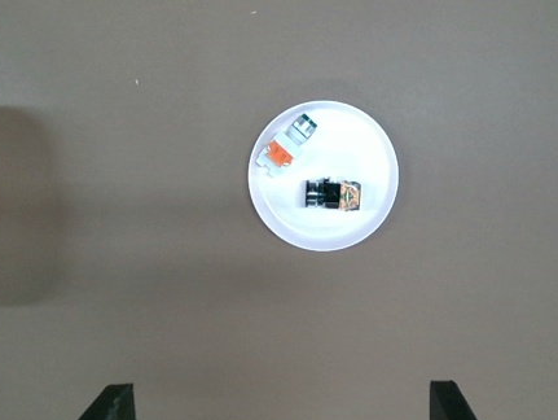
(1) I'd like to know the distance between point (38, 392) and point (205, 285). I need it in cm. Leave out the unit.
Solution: 27.4
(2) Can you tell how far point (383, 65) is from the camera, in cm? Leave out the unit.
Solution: 60.6
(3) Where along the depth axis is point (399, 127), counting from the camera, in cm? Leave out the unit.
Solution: 61.3
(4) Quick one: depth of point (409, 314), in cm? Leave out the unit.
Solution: 64.2
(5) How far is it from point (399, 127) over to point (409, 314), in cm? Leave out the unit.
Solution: 24.1
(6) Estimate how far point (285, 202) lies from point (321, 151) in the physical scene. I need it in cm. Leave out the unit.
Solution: 7.9
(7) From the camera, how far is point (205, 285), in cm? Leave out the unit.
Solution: 65.8
